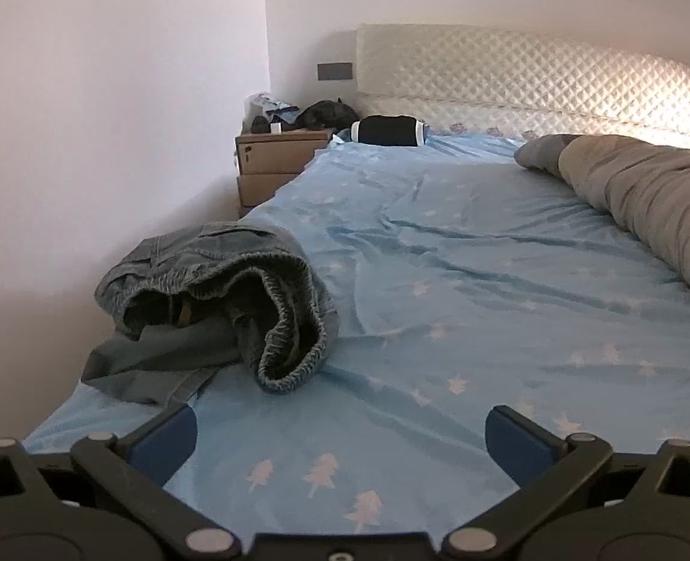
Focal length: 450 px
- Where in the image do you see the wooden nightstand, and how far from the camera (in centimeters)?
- (x=270, y=163), 183.4 cm
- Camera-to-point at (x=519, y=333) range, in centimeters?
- 55.3 cm.
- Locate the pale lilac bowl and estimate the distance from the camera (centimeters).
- Can't see any pale lilac bowl.
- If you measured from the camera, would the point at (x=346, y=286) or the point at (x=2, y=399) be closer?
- The point at (x=346, y=286).
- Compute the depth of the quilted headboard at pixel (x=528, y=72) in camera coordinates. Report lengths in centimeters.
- 168.6 cm.
